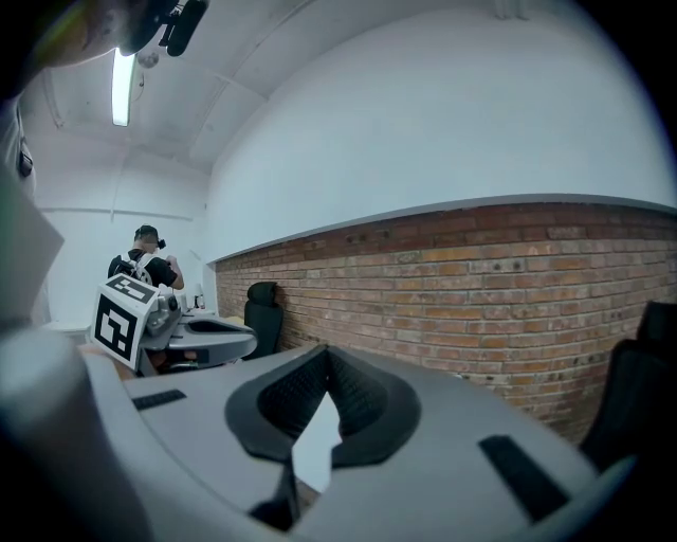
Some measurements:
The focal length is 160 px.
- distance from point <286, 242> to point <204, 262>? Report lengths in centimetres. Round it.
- Approx. 179cm.
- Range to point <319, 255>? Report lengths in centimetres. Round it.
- Approx. 90cm.
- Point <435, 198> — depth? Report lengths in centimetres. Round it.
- Approx. 45cm.
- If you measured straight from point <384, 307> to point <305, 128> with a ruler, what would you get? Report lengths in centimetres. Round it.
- Approx. 110cm.
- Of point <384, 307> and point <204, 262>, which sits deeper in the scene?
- Point <204, 262>.
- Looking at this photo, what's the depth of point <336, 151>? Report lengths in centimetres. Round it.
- Approx. 65cm.
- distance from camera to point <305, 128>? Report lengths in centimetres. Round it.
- Approx. 76cm.
